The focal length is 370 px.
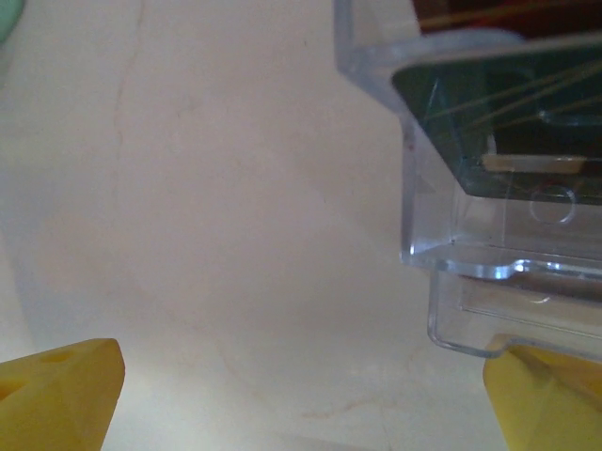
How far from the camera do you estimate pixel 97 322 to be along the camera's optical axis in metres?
0.226

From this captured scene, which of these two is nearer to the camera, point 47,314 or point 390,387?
point 390,387

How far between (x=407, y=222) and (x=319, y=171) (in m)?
0.033

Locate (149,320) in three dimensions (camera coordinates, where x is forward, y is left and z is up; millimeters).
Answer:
(194, 79, -50)

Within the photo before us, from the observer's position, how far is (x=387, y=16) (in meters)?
0.099

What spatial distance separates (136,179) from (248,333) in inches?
3.53

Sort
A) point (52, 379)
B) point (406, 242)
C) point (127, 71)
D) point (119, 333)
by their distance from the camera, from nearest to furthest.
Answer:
point (52, 379) → point (406, 242) → point (127, 71) → point (119, 333)

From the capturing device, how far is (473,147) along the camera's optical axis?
7.7 centimetres

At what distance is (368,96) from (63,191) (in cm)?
19.4

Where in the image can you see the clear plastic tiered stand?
[499,235]

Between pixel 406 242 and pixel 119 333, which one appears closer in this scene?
pixel 406 242

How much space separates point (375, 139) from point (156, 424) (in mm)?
203

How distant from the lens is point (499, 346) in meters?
0.091

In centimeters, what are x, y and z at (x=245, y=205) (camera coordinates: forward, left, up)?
(14.1, 2.1, 0.8)

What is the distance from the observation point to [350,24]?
105mm

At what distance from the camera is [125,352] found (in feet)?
0.704

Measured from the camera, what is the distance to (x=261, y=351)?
0.152 m

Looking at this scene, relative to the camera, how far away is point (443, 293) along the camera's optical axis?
0.349 feet
